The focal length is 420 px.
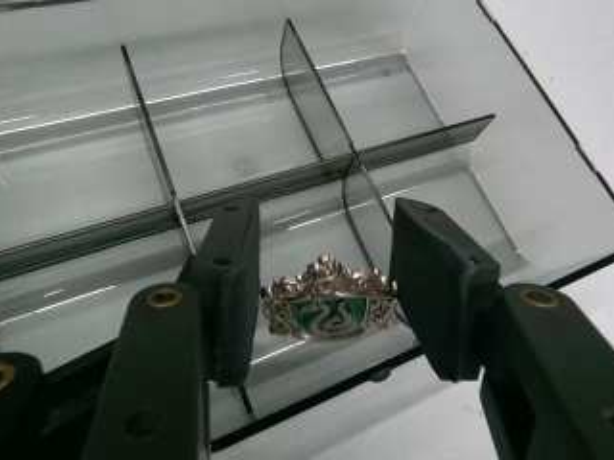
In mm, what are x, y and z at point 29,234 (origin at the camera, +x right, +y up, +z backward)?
(-88, -2, -128)

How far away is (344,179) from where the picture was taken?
149 millimetres

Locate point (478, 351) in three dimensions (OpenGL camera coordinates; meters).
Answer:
(0.032, -0.023, -0.079)

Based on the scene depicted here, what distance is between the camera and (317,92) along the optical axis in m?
0.145

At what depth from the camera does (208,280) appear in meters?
0.075

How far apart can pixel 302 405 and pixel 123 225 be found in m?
0.075

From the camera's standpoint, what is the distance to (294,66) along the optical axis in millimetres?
156

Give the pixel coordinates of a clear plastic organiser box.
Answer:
(563, 163)

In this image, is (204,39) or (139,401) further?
(204,39)

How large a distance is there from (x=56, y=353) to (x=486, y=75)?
169 millimetres

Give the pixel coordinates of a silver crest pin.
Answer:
(327,309)

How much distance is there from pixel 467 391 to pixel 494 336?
0.080m

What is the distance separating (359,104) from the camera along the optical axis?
0.172 metres

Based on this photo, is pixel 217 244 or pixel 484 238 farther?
pixel 484 238

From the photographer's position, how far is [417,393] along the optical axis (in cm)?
13.9

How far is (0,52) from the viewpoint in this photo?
0.484 ft

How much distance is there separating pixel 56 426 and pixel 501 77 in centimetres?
16.0

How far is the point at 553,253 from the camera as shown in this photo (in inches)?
5.92

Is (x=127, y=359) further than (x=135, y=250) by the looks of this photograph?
No
